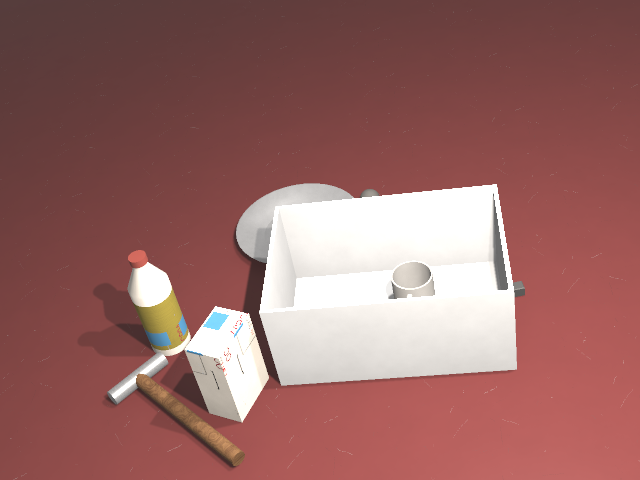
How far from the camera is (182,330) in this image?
1.52 meters

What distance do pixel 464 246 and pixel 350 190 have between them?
1.112 ft

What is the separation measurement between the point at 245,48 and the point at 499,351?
131.6 cm

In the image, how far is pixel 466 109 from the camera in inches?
76.99

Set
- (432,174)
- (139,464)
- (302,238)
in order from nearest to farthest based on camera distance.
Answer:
(139,464) → (302,238) → (432,174)

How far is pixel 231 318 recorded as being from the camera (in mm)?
1347

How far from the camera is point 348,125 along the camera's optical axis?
78.25 inches

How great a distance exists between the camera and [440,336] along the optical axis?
1335 mm

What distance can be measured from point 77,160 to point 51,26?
819 millimetres

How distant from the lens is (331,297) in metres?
1.56

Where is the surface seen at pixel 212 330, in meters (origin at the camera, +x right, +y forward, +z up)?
(-0.164, 1.334, -0.138)

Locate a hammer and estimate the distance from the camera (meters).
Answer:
(174, 407), 1.402 meters

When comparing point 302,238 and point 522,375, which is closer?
point 522,375

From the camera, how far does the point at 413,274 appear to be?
150.1 cm

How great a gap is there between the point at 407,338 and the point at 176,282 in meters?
0.53

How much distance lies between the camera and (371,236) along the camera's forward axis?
154.3 centimetres

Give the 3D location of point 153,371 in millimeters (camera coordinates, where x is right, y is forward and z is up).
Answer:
(-283, 1483, -224)

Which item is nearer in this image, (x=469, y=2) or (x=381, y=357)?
(x=381, y=357)
